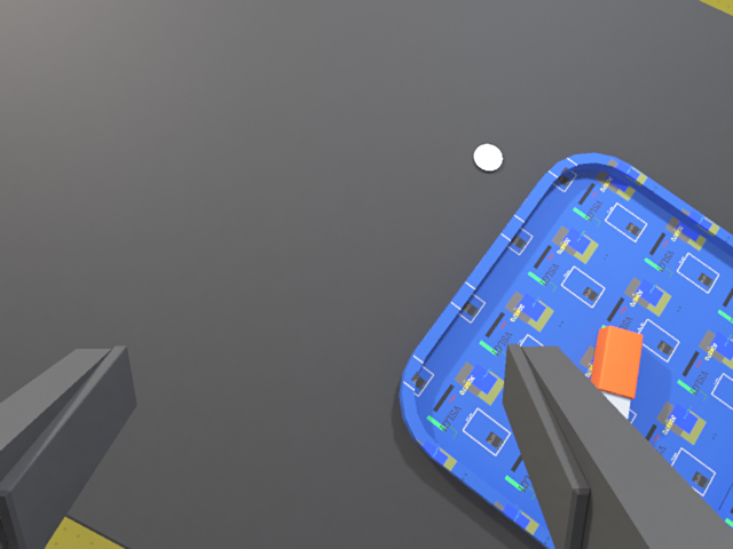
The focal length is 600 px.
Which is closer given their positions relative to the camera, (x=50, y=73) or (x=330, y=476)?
(x=330, y=476)

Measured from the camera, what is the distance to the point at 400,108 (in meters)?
0.417

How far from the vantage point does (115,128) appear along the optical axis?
395mm

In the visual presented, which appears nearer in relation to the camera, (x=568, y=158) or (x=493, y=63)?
(x=568, y=158)

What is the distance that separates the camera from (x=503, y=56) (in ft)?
1.427

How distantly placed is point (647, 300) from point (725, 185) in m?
0.110

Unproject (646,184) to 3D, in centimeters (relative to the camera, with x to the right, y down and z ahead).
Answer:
(18.9, -6.1, 40.2)

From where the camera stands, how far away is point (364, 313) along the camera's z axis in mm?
376

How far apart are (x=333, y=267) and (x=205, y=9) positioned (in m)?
0.211

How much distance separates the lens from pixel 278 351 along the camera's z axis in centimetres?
36.5

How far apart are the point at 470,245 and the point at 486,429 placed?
0.387ft

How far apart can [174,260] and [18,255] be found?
94 millimetres

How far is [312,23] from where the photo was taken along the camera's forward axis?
42.9 centimetres

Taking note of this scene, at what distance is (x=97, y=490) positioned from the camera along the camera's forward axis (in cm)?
33.6

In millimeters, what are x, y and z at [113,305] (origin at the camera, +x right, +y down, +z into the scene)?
(-154, 19, 364)

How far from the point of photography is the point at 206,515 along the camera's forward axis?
13.29 inches

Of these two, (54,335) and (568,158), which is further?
(568,158)
